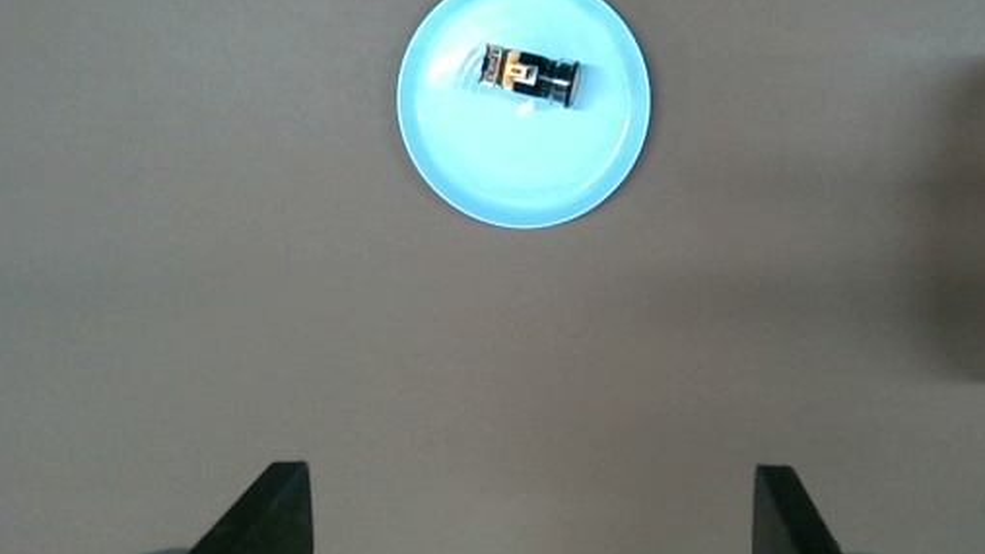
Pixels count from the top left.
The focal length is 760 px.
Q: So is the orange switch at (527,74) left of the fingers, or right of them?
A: left
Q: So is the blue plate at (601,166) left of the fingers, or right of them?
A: right
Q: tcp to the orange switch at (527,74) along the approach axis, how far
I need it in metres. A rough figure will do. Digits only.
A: 0.38
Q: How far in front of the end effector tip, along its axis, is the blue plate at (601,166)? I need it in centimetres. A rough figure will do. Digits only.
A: 41
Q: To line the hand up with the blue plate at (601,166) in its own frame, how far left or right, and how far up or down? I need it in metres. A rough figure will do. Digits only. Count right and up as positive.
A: (0.03, 0.07)
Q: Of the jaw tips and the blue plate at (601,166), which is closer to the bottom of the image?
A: the jaw tips
